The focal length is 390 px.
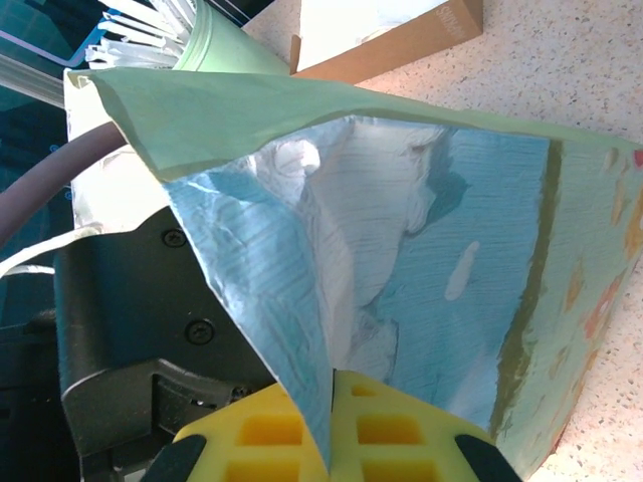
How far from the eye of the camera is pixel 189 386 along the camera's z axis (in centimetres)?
8.1

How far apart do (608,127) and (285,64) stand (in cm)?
40.0

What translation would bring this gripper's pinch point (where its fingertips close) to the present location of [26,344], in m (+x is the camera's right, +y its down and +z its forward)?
(-0.108, 0.001, 0.047)

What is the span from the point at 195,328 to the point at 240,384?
0.62 inches

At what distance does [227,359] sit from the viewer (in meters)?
0.084

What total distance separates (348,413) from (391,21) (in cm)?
40.4

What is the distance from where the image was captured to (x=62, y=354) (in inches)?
3.12

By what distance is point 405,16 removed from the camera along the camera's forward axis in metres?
0.374

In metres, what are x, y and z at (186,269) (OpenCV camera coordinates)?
(-0.033, 0.006, 0.095)

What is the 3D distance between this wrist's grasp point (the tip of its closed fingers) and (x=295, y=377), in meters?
0.031

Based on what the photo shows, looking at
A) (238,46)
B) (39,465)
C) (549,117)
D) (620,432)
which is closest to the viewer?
(39,465)

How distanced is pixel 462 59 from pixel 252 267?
399mm

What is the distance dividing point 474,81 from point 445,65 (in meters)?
0.041

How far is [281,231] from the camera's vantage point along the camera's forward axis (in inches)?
2.74

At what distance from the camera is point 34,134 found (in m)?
0.785

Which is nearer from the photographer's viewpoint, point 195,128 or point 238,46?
point 195,128

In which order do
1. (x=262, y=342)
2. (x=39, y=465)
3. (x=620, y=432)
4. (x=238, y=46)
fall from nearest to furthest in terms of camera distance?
(x=262, y=342) → (x=39, y=465) → (x=620, y=432) → (x=238, y=46)

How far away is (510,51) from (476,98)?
49mm

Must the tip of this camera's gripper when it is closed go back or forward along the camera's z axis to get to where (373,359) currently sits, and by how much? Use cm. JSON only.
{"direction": "forward", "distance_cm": 2.3}

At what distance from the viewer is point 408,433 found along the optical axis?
69 mm

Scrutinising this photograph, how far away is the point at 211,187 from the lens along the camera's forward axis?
6.7 cm

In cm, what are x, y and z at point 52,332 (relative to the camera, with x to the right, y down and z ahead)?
(-10.3, 3.4, 14.9)

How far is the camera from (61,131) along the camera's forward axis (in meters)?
0.827

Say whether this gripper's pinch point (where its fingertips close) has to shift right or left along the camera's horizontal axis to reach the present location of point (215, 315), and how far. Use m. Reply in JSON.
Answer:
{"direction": "left", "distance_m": 0.026}

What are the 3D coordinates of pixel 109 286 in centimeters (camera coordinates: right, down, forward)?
(-4.7, 0.9, 8.6)

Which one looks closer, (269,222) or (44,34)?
(269,222)

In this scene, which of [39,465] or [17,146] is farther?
[17,146]
